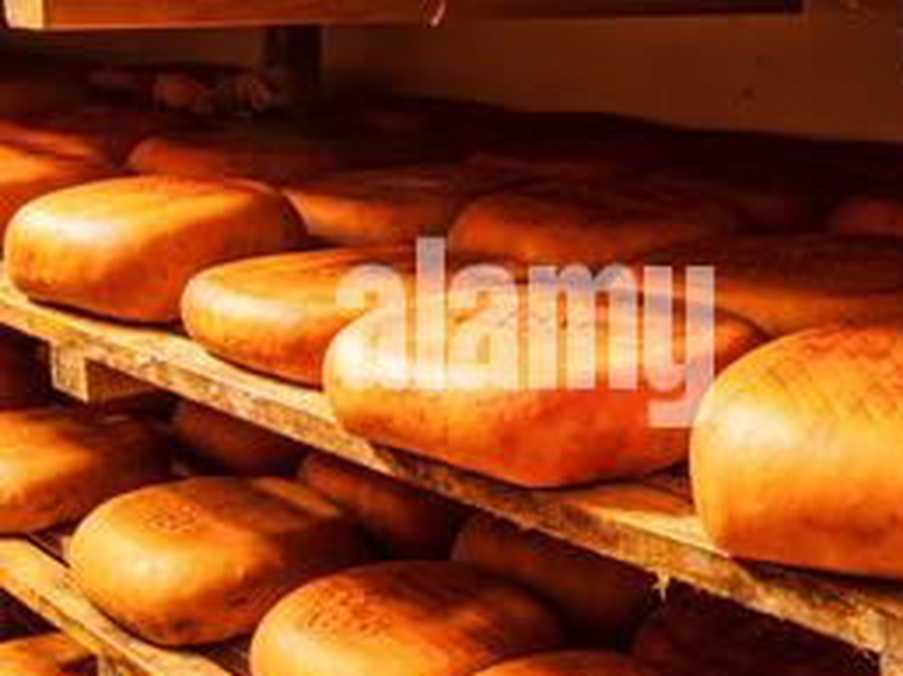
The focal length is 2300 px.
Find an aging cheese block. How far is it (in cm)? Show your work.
Pixel: (530, 387)
Opposite edges: (327, 383), (754, 345)
Size in pixels = √((754 - 327)² + (383 - 345)²) = 429 px
True size ≈ 33.9 cm
Distance = focal length × true size / size in pixels = 2300 × 33.9 / 429 = 181.7 cm
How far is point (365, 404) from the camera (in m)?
1.895
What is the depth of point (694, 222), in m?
2.237
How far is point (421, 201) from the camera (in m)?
2.431
